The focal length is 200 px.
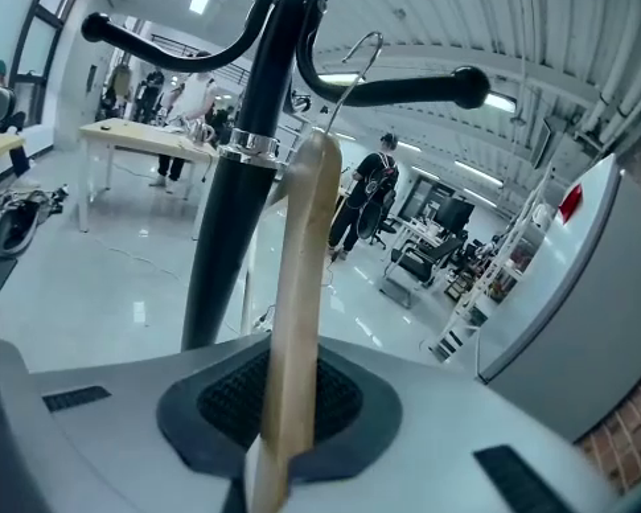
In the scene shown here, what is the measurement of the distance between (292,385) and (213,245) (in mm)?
122

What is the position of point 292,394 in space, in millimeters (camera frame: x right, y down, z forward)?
(-11, 67, 88)

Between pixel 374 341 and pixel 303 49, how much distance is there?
1901mm

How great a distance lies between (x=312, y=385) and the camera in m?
0.091

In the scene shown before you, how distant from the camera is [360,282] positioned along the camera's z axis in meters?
2.501

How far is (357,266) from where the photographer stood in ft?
9.482

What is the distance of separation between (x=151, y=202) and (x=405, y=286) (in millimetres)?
3510

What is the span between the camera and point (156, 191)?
1776mm

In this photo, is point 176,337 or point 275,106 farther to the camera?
point 176,337

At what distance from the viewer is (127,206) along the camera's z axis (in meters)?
1.297

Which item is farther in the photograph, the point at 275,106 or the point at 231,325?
the point at 231,325

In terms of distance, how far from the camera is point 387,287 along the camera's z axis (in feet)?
9.000

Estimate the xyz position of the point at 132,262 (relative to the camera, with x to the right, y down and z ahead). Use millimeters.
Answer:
(-1226, 82, 983)

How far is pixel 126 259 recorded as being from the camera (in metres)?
0.958

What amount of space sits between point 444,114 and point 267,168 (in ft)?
14.892

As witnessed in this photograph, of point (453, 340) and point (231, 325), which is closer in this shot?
point (231, 325)

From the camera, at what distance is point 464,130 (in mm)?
2991

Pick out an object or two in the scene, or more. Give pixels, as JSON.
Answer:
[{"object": "hanger", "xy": [298, 312]}]
